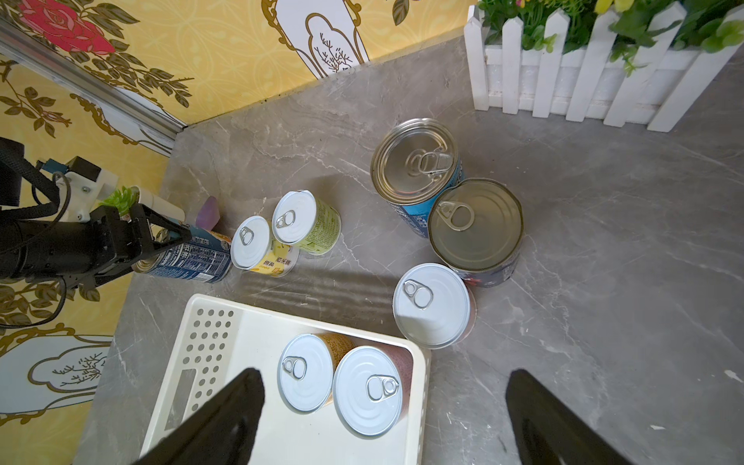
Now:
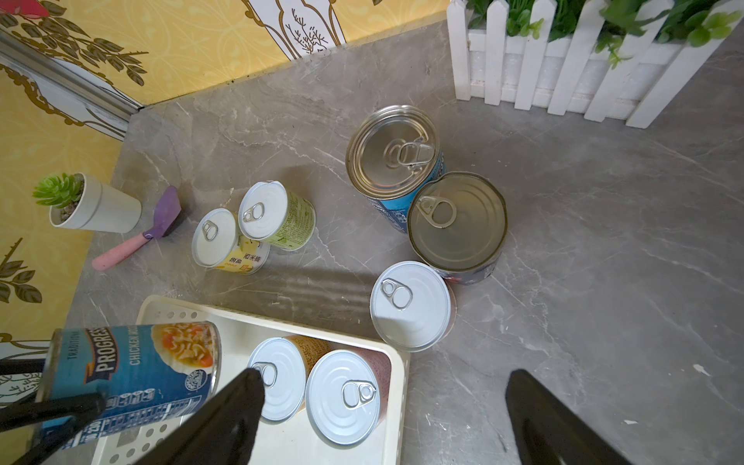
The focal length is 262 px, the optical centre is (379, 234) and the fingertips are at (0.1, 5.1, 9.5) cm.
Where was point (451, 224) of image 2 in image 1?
[469, 227]
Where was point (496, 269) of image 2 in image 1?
[515, 272]
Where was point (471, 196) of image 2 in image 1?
[488, 200]
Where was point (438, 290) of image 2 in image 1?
[458, 291]
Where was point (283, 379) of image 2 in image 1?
[312, 372]
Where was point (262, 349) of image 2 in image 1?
[292, 345]
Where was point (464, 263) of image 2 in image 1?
[482, 263]
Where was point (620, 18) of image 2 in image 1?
[631, 30]
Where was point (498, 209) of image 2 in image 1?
[514, 213]
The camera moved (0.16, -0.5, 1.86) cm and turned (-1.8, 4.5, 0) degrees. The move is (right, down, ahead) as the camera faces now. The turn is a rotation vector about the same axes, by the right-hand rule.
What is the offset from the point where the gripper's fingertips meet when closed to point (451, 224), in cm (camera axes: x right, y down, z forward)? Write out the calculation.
Same point in image 1: (469, 227)
Lens distortion: small
With the camera's turn undone = (469, 227) rotated by (1.8, -4.5, 0) degrees = (447, 219)
Shift in y = 219 − 224 = -5 px, too small to triangulate
Depth by eye ≈ 20.2 cm
Right of the camera = (x − centre x) × depth ÷ focal length = (451 − 379) × 20.2 ÷ 262 = 5.6 cm
Down from the camera = (y − centre y) × depth ÷ focal length = (224 − 234) × 20.2 ÷ 262 = -0.8 cm
Offset = (right, down, depth) − fingertips = (5.6, -0.8, 20.2) − (0.1, 5.1, 9.5) = (5.5, -5.9, 10.7) cm
Would the fingertips close on that exact spot? no
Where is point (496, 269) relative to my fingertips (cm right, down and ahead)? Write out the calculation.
Same point in image 1: (515, 272)
Lens distortion: small
With the camera's turn undone = (515, 272) rotated by (1.8, -4.5, 0) degrees = (489, 262)
Shift in x = 489 − 496 = -7 px, too small to triangulate
Depth by eye ≈ 28.2 cm
Right of the camera ≈ 12.5 cm
Down from the camera ≈ 3.5 cm
Offset = (right, down, depth) − fingertips = (12.5, 3.5, 28.2) − (0.1, 5.1, 9.5) = (12.4, -1.6, 18.7) cm
Would the fingertips close on that exact spot? no
